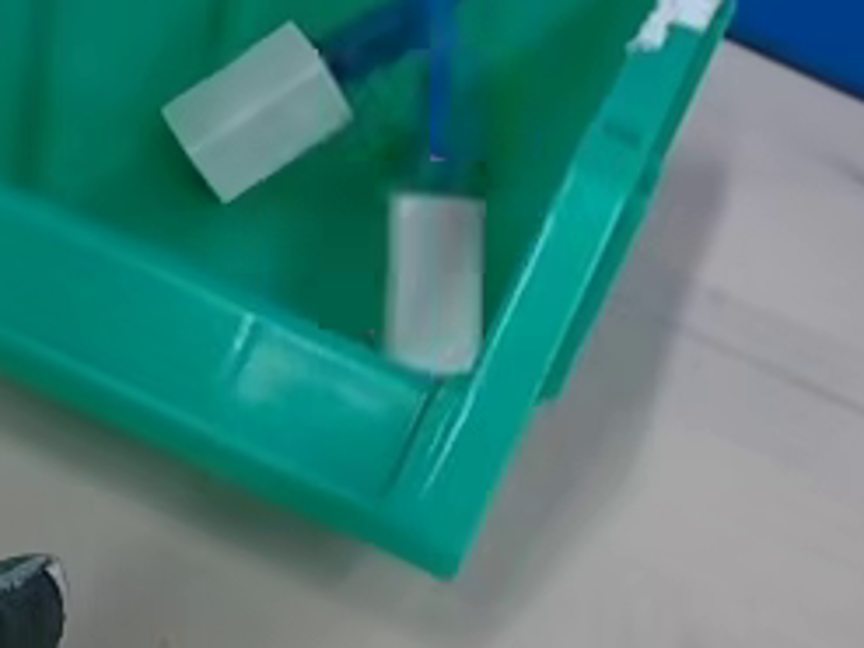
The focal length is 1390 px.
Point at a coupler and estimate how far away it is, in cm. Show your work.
Position in the image: (257, 113)
Edge pixels: (191, 159), (327, 66)
Span in the image = √((327 - 191)² + (159 - 66)²) = 165 px
True span ≈ 3.1 cm
Distance from the camera = focal length × true span / span in the image = 1390 × 3.1 / 165 = 26.1 cm
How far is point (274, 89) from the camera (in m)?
0.259
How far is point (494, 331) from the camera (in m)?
0.196
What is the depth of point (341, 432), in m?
0.195
